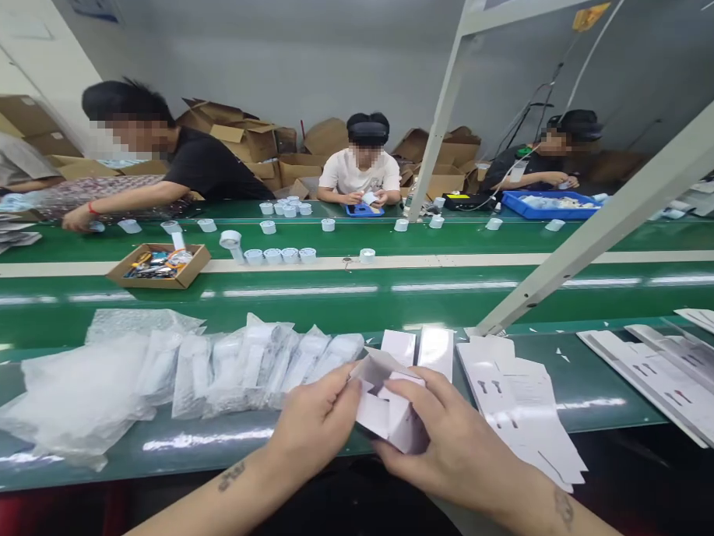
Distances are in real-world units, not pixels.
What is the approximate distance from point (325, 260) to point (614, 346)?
887 mm

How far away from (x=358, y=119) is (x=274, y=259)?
2.869 feet

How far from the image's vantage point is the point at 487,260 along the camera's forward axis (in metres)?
0.952

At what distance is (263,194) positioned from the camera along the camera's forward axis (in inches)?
52.76

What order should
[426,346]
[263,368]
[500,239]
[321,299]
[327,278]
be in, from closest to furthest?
[263,368], [426,346], [321,299], [327,278], [500,239]

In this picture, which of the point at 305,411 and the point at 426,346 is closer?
the point at 305,411

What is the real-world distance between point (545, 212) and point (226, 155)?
1.542 meters

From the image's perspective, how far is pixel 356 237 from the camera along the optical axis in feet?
3.642

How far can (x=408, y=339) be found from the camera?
56.6cm

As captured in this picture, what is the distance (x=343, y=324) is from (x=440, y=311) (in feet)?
0.962

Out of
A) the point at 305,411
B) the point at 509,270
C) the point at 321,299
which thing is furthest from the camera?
the point at 509,270

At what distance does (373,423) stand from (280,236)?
99.6 centimetres

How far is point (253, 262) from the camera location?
0.845m

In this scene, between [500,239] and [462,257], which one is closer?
[462,257]

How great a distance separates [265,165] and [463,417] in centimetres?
334.4

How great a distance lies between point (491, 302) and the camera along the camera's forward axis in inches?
30.12

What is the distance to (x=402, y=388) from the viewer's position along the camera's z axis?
0.770 feet

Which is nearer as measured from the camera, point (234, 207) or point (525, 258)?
point (525, 258)

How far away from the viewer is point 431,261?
91.3 cm

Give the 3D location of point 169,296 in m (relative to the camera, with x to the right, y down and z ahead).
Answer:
(-0.574, 0.113, 0.762)

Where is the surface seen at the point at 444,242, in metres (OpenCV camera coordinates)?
(0.433, -0.167, 1.212)

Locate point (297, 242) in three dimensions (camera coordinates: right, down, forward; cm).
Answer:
(-26.0, -14.8, 108.6)

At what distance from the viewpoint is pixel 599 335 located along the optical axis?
26.85 inches
